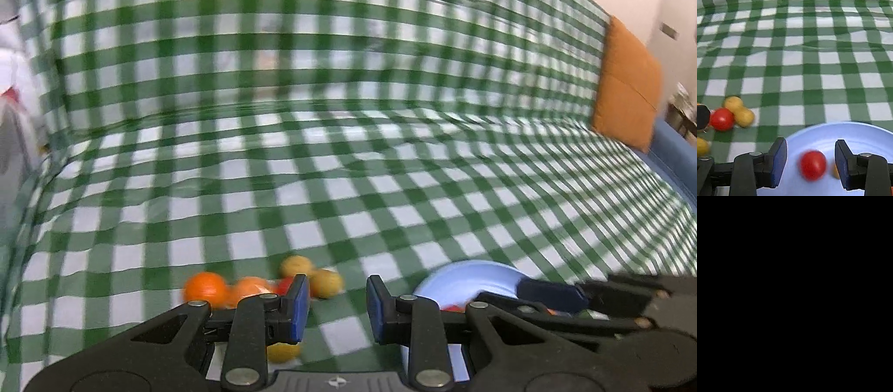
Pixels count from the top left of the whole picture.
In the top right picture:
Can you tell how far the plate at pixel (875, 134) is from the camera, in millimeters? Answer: 262
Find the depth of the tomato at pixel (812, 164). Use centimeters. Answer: 23.1
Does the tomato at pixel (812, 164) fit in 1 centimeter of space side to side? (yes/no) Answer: no
